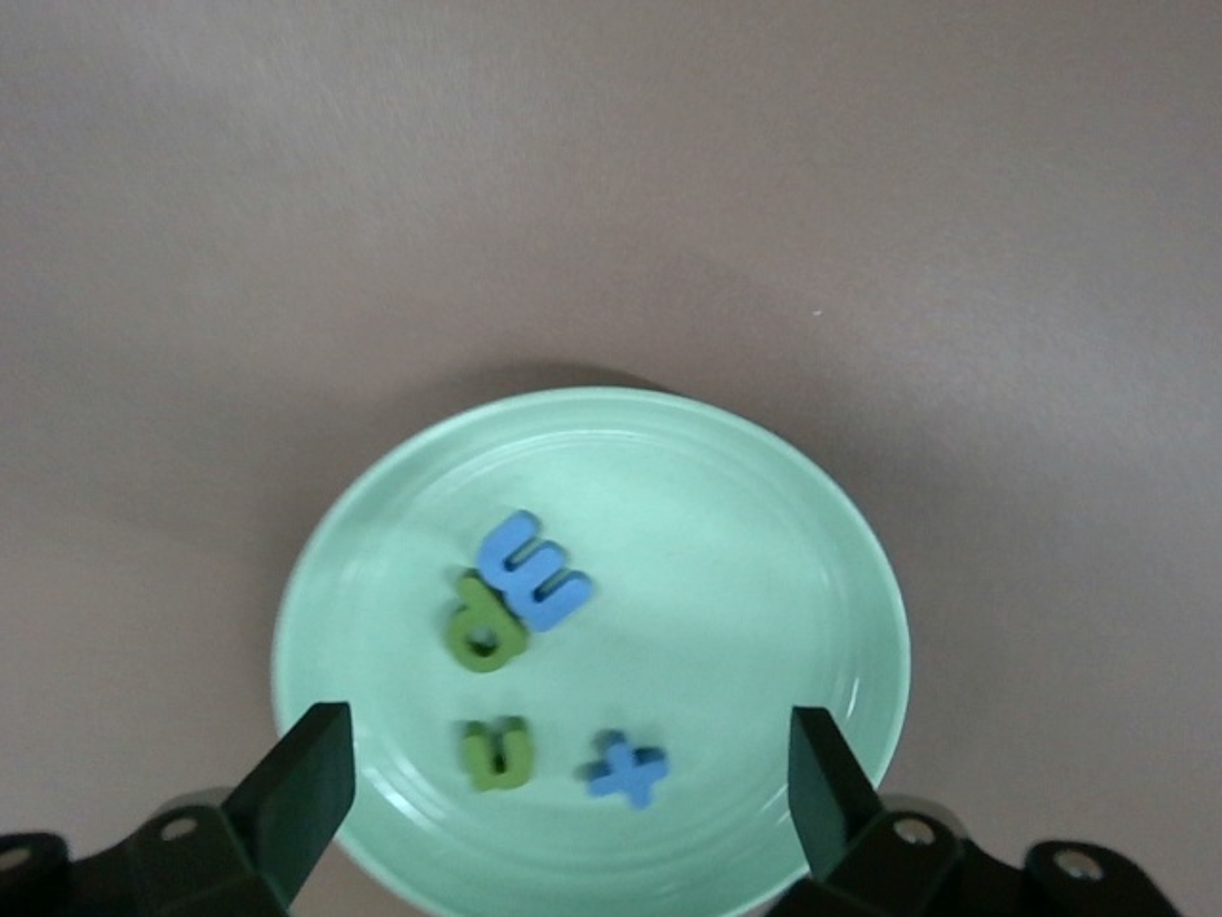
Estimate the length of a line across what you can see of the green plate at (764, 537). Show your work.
Actual size ≈ 19.6 cm
Edges: (273, 652), (909, 652)
Size in pixels = 909 - 273 = 636 px
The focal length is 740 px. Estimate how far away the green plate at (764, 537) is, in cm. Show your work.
Depth = focal length · actual size / size in pixels = 740 · 19.6 / 636 = 22.8 cm
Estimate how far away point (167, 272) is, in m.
0.223
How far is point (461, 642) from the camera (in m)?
0.245
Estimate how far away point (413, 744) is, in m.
0.259
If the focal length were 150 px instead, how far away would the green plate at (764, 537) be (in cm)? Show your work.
Depth = focal length · actual size / size in pixels = 150 · 19.6 / 636 = 4.6 cm
